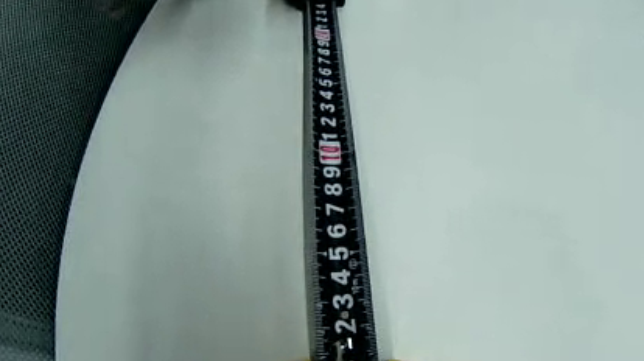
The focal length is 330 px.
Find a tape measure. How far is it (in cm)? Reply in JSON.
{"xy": [343, 338], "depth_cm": 11.6}
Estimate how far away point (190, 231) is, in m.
0.155
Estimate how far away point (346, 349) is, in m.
0.115
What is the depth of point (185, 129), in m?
0.182
